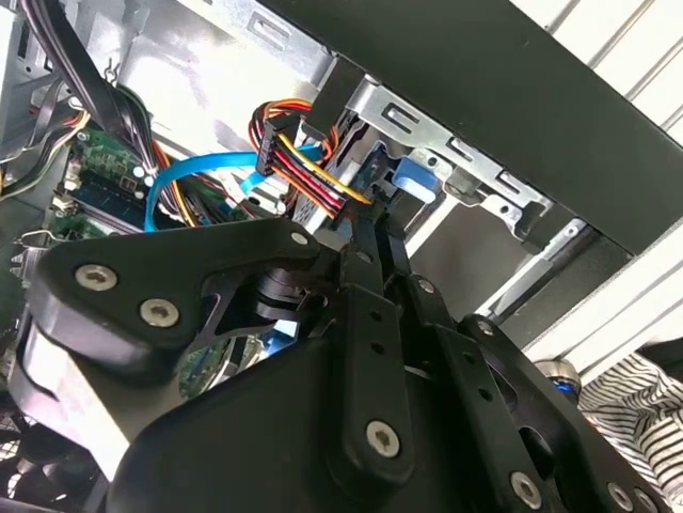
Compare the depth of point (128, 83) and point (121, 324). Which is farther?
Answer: point (128, 83)
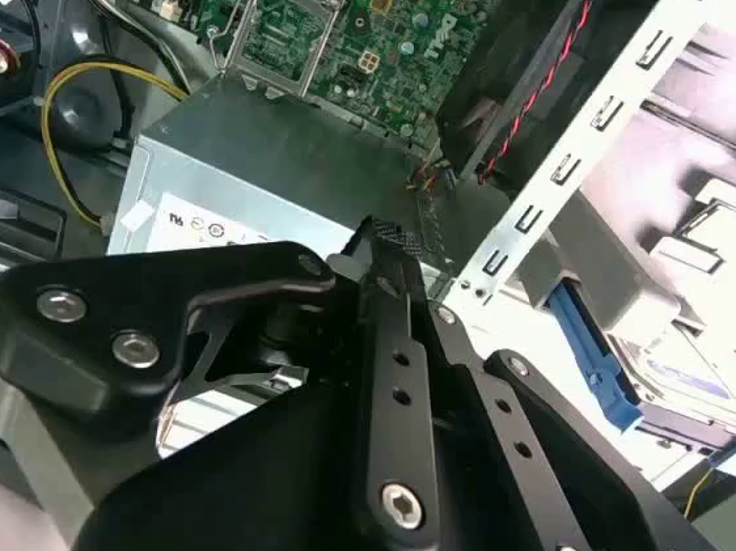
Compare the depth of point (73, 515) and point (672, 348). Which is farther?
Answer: point (672, 348)
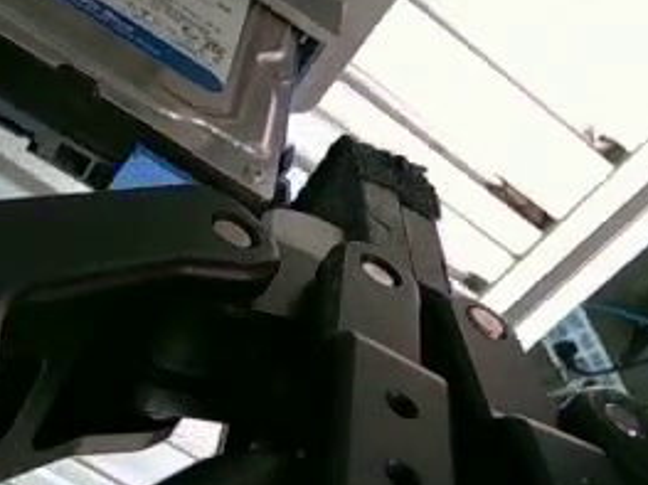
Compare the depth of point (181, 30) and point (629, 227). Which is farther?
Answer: point (629, 227)
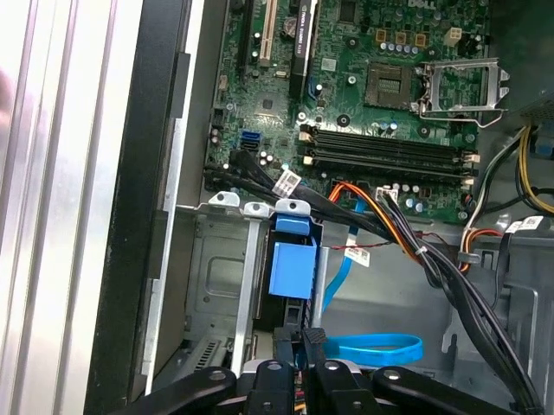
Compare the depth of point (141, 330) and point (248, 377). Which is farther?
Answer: point (141, 330)
